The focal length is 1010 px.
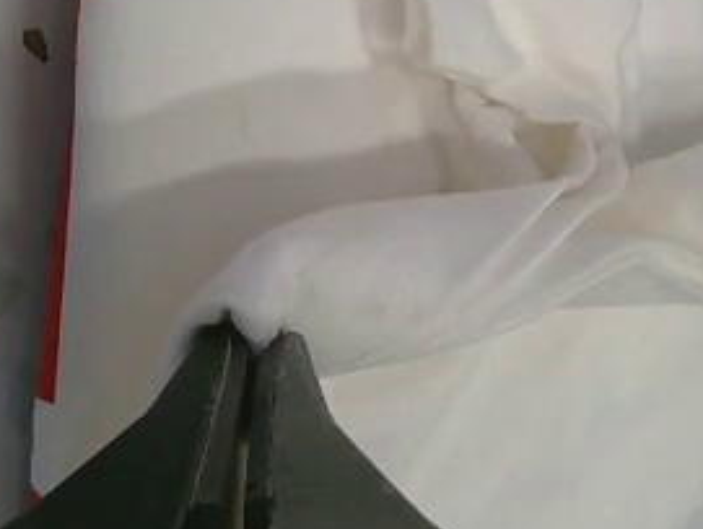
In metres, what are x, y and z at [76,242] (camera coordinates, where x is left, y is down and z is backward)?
(0.048, -0.004, -0.173)

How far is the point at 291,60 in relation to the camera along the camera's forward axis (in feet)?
0.643

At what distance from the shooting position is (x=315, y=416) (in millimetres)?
106

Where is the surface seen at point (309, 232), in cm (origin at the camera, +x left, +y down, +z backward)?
(0.7, -0.6, -17.7)

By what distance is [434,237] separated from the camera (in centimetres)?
19.3

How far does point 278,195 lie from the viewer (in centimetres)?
20.5

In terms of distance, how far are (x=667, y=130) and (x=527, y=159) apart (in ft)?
0.253

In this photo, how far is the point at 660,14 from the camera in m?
0.277

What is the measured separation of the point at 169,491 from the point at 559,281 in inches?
5.88

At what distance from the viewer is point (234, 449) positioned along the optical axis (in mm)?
101

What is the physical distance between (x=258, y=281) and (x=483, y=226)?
0.060 meters

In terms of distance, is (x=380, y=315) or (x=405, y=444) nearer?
(x=380, y=315)

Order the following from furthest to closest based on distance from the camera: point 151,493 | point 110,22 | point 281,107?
point 281,107
point 110,22
point 151,493

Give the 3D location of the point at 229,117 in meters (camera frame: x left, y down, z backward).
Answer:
(0.023, -0.028, -0.190)

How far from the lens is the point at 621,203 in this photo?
24.2cm

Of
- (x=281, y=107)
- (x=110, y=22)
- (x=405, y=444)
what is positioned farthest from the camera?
(x=405, y=444)

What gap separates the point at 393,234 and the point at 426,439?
78mm

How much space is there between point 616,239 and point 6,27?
0.145 m

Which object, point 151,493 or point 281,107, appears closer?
point 151,493

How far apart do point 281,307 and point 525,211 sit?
2.77 inches

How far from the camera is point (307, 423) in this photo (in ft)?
0.340

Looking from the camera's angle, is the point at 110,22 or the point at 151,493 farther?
the point at 110,22

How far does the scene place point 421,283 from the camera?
18.8 cm
